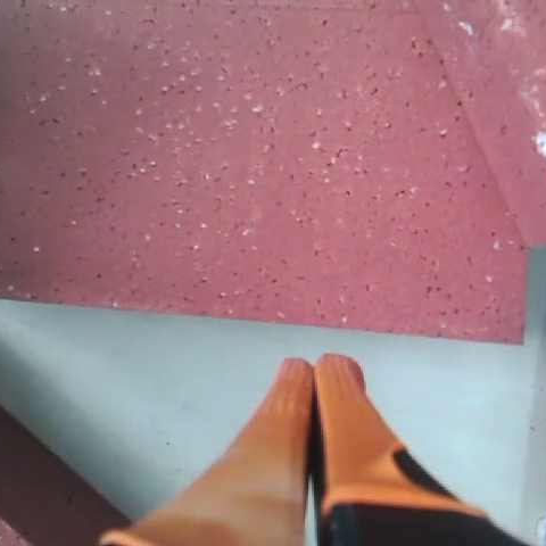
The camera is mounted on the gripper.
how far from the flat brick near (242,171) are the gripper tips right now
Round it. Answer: 0.10 m, roughly.
